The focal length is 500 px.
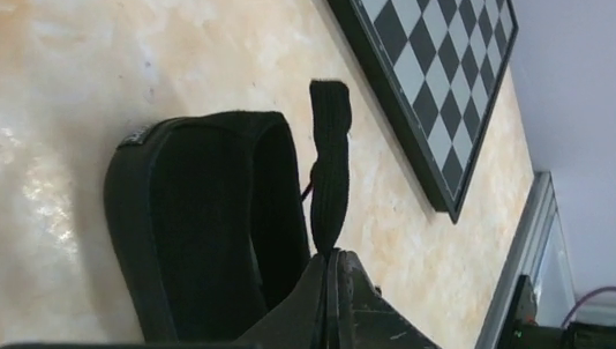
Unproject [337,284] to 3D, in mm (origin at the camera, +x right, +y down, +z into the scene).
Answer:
(7, 26, 118)

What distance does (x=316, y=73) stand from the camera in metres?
0.327

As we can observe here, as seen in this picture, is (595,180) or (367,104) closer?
(367,104)

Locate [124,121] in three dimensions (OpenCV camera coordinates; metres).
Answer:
(-0.079, -0.022, 0.220)

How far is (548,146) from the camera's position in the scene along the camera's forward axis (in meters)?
0.758

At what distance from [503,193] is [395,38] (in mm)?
326

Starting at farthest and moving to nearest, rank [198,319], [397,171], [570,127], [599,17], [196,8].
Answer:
[570,127]
[599,17]
[397,171]
[196,8]
[198,319]

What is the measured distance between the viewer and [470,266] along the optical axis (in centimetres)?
51.6

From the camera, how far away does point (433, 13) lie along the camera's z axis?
0.422 metres

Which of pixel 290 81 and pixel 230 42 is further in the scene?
pixel 290 81

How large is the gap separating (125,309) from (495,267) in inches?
18.81

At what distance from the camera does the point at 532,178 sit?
0.714 metres

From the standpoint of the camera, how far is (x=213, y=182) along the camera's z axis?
0.638 feet

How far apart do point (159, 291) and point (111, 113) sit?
0.078 m

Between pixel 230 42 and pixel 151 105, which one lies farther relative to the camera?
pixel 230 42

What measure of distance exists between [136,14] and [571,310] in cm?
90.8

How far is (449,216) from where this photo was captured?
43.5cm

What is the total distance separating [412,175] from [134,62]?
0.860ft

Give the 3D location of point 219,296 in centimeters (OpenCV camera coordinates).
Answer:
(-3.5, 4.8, 19.7)

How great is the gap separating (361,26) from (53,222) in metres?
0.226

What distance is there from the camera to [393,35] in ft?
1.206

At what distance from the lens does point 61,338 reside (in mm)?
194

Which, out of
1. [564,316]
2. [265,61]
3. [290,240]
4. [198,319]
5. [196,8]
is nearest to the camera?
[198,319]
